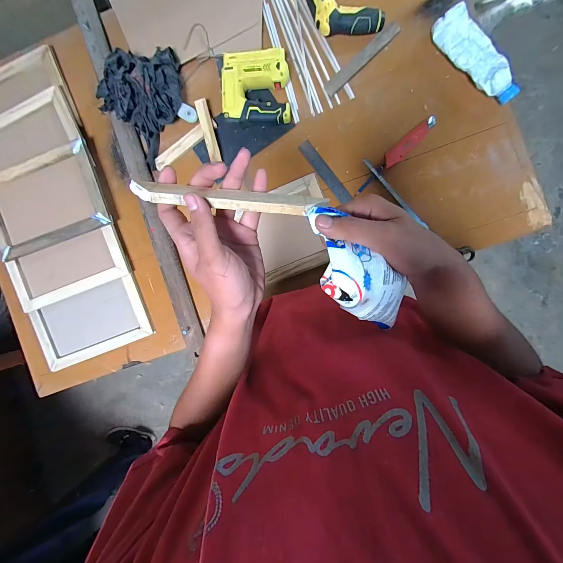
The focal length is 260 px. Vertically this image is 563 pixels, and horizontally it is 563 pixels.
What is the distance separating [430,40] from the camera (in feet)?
1.86

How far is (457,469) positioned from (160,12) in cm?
95.0

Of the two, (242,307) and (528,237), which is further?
(528,237)

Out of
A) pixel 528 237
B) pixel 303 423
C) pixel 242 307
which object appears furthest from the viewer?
pixel 528 237

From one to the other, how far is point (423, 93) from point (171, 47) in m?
0.58

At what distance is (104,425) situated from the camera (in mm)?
1572

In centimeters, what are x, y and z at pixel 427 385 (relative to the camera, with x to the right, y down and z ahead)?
(13.2, 9.4, 23.8)

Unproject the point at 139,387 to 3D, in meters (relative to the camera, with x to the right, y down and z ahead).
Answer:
(-0.798, 0.595, 1.473)

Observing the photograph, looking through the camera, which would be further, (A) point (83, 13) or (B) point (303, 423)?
(A) point (83, 13)

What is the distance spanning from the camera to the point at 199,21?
0.60 m

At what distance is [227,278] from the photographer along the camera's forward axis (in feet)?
0.81

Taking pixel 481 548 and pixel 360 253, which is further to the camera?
pixel 360 253

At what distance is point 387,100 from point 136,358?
0.86 metres

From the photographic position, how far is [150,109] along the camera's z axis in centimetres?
58.6

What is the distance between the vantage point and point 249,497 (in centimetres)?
18.2

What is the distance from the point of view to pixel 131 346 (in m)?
0.67

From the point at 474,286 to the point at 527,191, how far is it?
0.50 m

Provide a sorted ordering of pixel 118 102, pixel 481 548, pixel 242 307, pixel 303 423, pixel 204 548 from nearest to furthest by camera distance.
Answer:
pixel 481 548
pixel 204 548
pixel 303 423
pixel 242 307
pixel 118 102

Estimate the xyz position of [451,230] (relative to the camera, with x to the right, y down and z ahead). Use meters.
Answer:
(0.381, -0.115, 0.592)

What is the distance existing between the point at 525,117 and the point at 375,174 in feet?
4.66

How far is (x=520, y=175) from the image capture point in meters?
0.57

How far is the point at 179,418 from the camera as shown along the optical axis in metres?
0.35

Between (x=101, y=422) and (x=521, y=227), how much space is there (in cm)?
214.1
